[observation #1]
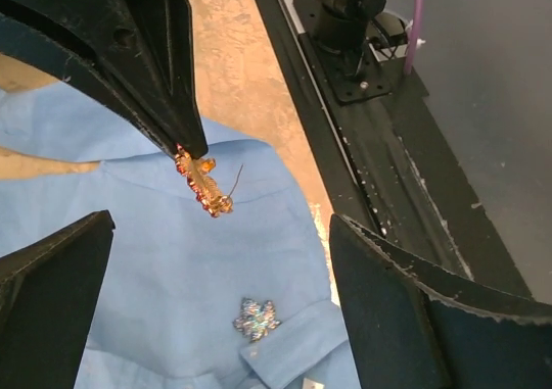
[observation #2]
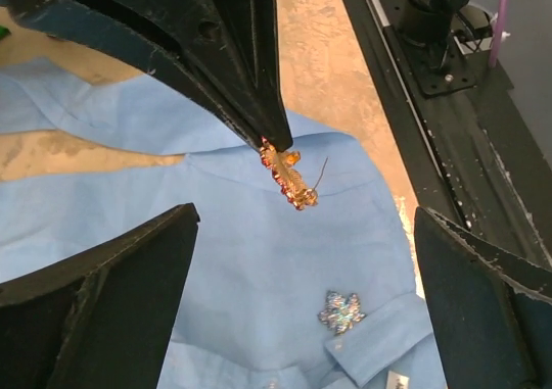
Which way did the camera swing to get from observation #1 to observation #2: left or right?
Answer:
Left
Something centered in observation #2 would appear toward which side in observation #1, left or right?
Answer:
Left
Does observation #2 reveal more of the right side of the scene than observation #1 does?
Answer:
No
